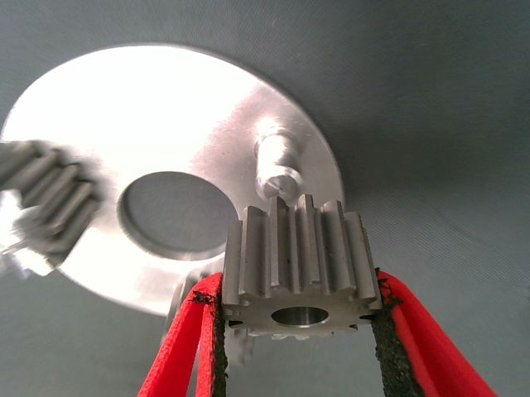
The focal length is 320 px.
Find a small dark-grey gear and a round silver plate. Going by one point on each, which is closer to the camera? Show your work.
Small dark-grey gear: pixel (301, 280), depth ≈ 7.4 cm
Round silver plate: pixel (135, 112), depth ≈ 10.7 cm
Compare the depths: 7.4 < 10.7
Closer: small dark-grey gear
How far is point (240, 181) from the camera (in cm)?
12.3
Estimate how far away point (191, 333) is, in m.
0.07
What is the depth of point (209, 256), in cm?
15.1
